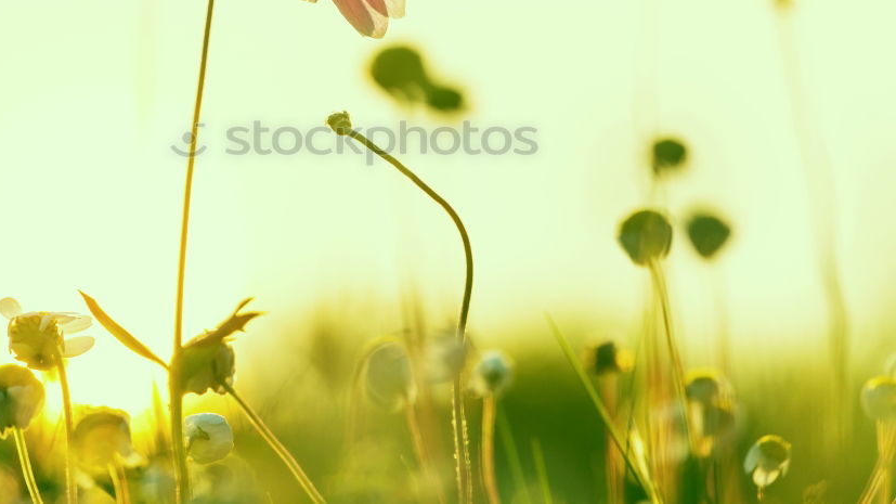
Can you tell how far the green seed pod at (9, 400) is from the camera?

30.2 cm

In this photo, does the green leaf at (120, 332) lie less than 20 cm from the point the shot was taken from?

nope

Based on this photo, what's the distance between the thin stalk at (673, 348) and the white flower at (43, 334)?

11.4 cm

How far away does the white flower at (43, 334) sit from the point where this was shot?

30.9 cm

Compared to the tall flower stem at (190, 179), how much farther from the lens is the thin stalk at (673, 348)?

5.3 cm

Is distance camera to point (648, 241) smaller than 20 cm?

nope

